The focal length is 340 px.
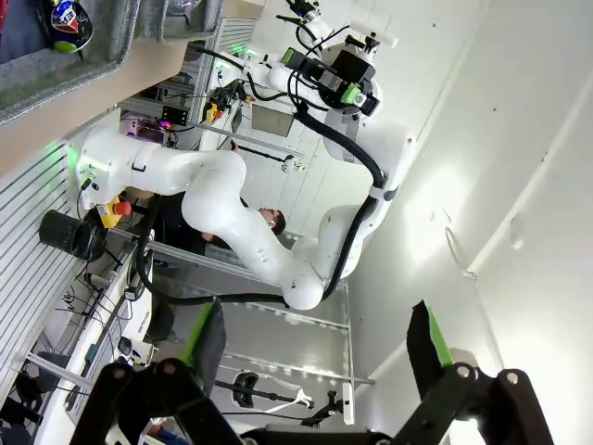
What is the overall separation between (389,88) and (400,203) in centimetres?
117.6

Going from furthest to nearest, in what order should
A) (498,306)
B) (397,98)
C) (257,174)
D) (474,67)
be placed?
(257,174) → (397,98) → (474,67) → (498,306)

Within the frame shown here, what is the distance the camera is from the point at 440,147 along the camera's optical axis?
285.7 cm

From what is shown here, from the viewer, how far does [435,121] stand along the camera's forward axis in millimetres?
3087

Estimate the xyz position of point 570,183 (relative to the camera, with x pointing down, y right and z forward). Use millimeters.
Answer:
(-232, 1423, 1356)

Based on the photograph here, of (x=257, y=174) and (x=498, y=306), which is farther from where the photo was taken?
(x=257, y=174)

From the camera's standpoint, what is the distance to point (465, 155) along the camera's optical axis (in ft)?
7.988

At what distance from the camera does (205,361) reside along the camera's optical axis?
0.350ft

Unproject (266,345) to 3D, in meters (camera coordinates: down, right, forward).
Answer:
(1.105, -0.316, 3.006)

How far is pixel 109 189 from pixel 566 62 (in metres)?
2.416

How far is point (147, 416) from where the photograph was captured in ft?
0.285

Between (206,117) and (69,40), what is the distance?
166.1 cm

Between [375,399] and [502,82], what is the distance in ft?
9.096

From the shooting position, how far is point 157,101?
1.695 m

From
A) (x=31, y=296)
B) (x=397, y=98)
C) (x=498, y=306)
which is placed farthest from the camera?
(x=397, y=98)

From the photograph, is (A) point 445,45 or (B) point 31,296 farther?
(A) point 445,45

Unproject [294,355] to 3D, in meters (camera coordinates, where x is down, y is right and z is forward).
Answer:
(1.203, -0.057, 3.002)

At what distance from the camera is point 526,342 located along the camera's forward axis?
53.97 inches

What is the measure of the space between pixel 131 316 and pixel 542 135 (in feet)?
7.542

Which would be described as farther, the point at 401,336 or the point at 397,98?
the point at 397,98

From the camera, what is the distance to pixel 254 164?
3.474m

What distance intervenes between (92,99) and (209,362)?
50.5 centimetres

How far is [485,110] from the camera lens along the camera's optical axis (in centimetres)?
227.9
